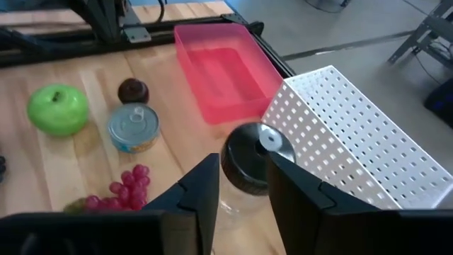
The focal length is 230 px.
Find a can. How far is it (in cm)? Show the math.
Location: (132, 126)
Edges: (107, 127), (158, 127)
Apparent span = 158 - 107 = 51 px
Real span ≈ 8.0 cm
Depth = focal length × real span / apparent span = 230 × 8.0 / 51 = 36.1 cm
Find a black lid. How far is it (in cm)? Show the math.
Location: (255, 139)
Edges: (231, 183), (277, 130)
Apparent span = √((277 - 231)² + (183 - 130)²) = 70 px
Real span ≈ 6.0 cm
Depth = focal length × real span / apparent span = 230 × 6.0 / 70 = 19.7 cm
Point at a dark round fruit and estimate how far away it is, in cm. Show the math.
Location: (132, 89)
Edges: (118, 91), (148, 90)
Apparent span = √((148 - 118)² + (91 - 90)²) = 30 px
Real span ≈ 5.2 cm
Depth = focal length × real span / apparent span = 230 × 5.2 / 30 = 39.9 cm
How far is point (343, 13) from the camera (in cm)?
318.8
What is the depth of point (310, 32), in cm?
265.7
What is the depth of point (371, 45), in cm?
280.3
